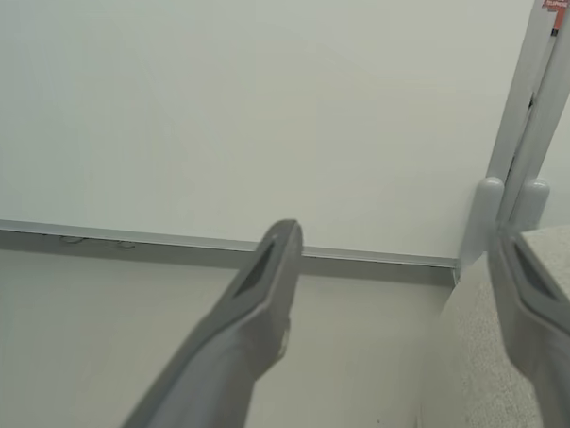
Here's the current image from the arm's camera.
[request] Range to pixel x=318, y=182?
[reply] 66.4cm.
[request] Please compare pixel x=542, y=20 and pixel x=80, y=17 and say which is nearer to the camera.
[reply] Pixel x=542, y=20.
[request] What is the distance between the camera and pixel x=438, y=87?
[reply] 55.5cm.
[request] How far off is pixel x=254, y=221 from whoever took this picture?
[reply] 72.0cm.
[request] What depth does the camera see pixel x=82, y=425 at?
[reply] 59.9cm.
[request] In this picture, how far from the camera is pixel x=379, y=100?
[reply] 57.8cm.
[request] How far do you reckon pixel x=254, y=221 is from pixel x=80, y=17?
[reply] 34.0cm.
